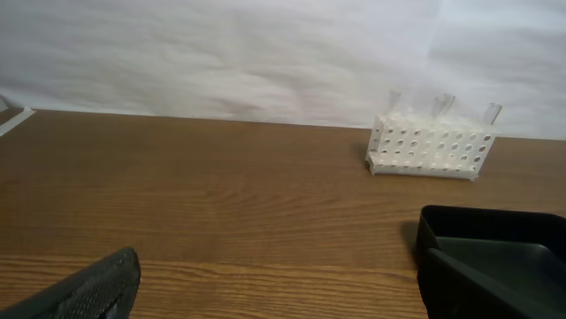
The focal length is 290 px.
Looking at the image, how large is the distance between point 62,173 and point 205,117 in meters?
0.29

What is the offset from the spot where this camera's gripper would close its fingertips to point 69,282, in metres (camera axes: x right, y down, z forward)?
(-0.052, -0.006, -0.026)

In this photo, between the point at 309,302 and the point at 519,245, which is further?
the point at 519,245

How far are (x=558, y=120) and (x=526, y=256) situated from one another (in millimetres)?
482

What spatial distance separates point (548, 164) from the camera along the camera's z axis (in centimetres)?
54.8

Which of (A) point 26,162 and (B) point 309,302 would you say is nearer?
(B) point 309,302

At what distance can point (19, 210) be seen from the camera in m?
0.35

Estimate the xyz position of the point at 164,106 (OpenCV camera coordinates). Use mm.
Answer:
(-248, -119, 629)

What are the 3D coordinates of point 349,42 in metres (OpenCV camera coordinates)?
(0.139, -0.227, 0.552)

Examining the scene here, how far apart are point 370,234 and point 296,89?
35.3 cm

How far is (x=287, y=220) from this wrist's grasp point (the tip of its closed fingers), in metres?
0.28

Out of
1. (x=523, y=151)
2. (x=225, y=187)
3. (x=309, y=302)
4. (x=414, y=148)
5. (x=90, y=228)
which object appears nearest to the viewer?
(x=309, y=302)

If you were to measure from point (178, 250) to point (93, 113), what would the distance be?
47.2cm

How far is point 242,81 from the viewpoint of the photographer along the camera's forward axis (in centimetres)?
59.6

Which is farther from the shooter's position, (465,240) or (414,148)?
(414,148)

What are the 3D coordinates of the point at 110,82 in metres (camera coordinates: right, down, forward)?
(-0.355, -0.166, 0.605)

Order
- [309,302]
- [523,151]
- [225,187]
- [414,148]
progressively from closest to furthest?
[309,302] < [225,187] < [414,148] < [523,151]

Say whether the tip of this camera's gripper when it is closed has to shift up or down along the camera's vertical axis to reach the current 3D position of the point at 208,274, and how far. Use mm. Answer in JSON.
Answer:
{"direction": "down", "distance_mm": 80}

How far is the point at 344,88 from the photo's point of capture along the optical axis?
0.60 meters

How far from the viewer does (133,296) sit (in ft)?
0.31

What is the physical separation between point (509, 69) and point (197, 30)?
2.055 ft

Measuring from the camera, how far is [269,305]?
0.27 m

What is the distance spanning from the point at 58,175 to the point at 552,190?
2.569 feet

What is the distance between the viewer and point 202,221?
1.175 feet

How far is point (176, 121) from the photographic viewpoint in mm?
613

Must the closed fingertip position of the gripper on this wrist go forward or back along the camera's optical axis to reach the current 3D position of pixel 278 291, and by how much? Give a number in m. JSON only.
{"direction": "forward", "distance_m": 0.182}

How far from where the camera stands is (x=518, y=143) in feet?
2.06
